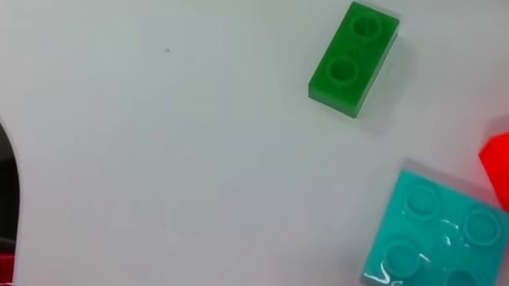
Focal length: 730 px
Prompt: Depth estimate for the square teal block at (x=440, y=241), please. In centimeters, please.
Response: 19 cm

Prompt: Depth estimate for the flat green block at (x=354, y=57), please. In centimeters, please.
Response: 22 cm

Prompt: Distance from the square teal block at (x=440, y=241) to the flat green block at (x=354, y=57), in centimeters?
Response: 6 cm

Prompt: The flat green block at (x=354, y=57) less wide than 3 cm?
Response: yes

